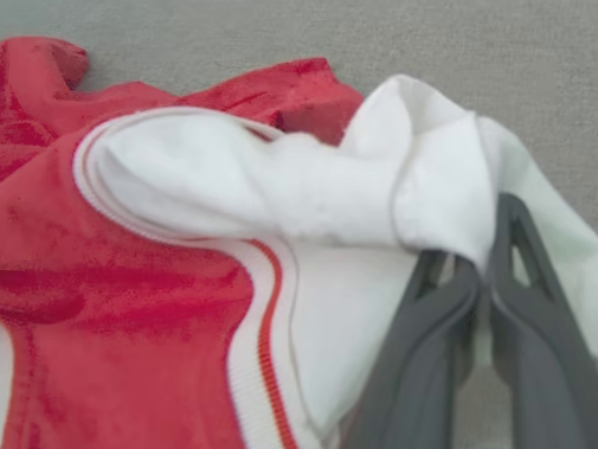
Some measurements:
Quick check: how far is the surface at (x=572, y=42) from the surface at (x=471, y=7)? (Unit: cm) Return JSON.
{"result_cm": 7.2}
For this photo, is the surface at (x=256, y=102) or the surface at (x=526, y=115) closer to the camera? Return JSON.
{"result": "surface at (x=526, y=115)"}
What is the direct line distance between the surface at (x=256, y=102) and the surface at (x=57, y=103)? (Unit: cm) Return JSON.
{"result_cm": 10.5}
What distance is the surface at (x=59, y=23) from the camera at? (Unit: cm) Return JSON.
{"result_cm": 47.6}
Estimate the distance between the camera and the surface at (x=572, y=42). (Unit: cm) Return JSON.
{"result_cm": 28.2}
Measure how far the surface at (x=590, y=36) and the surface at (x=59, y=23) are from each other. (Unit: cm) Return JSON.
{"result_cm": 38.1}
